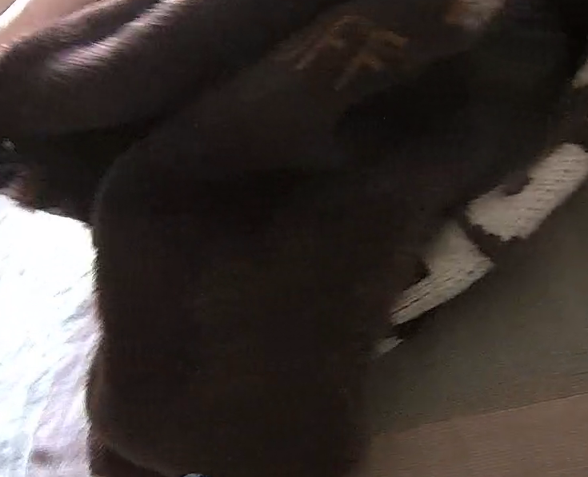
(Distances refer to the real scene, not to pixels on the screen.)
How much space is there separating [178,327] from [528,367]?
0.139 metres

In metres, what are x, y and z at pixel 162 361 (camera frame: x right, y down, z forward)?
(-0.055, 0.048, 0.241)

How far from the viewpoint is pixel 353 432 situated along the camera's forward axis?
0.226 meters

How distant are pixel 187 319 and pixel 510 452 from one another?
0.440 ft

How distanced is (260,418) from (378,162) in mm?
110

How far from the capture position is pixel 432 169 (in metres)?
0.235

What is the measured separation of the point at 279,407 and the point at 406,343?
6.2 cm

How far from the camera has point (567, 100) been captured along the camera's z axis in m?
0.216

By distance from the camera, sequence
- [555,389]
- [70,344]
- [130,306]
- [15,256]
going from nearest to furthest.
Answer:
1. [555,389]
2. [130,306]
3. [70,344]
4. [15,256]

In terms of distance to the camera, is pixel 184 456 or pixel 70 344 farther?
pixel 70 344

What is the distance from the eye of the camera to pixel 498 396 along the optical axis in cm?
21.1

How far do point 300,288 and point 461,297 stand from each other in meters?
0.072

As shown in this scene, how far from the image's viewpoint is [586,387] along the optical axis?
7.66 inches

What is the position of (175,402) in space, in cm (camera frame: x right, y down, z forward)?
(-5.0, 6.4, 23.7)

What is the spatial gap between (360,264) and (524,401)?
0.262 ft

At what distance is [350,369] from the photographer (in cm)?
22.4

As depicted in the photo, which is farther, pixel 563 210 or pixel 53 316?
pixel 53 316

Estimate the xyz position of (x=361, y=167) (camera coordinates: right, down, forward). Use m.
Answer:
(0.026, -0.028, 0.237)

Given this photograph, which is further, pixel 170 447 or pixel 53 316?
pixel 53 316

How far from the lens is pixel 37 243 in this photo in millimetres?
552

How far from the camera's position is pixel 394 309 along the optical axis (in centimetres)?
23.1

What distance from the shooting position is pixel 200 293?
0.784 ft

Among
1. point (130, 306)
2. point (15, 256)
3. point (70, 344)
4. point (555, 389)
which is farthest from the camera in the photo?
point (15, 256)
